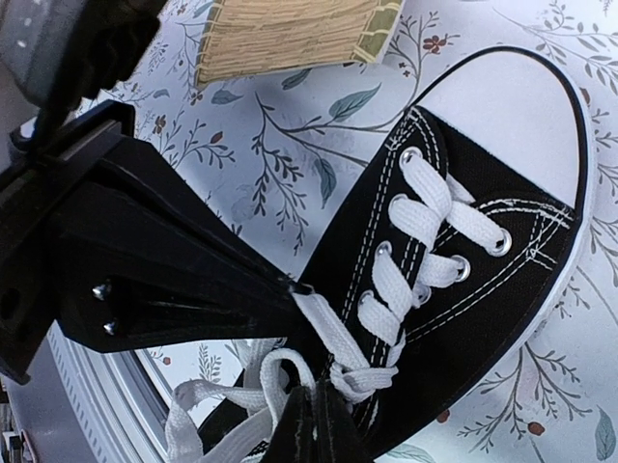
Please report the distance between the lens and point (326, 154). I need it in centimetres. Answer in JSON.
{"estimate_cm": 16.8}
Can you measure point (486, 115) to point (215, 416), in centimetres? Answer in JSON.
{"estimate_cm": 16.6}
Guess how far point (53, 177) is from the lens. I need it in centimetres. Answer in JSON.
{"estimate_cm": 7.1}
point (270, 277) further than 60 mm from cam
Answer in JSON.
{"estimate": true}
